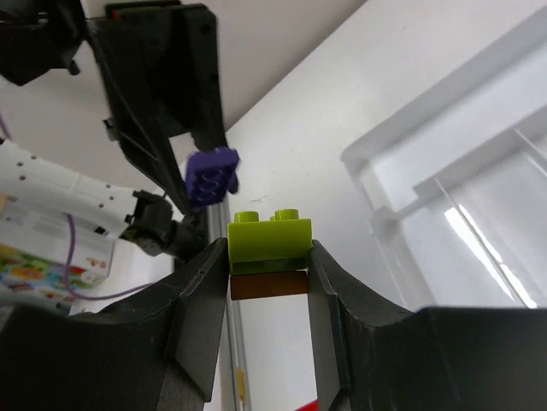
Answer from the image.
A robot ignoring depth compares the image sizes of the purple brick @ [209, 170] and the lime green lego @ [274, 246]. Would it underestimate or overestimate the true size of the purple brick @ [209, 170] relative to the lime green lego @ [274, 246]?
Answer:
Underestimate
Suppose you list the objects from nearest to farthest relative to the camera. Is the purple brick @ [209, 170] listed earlier than the lime green lego @ [274, 246]?
Answer:
No
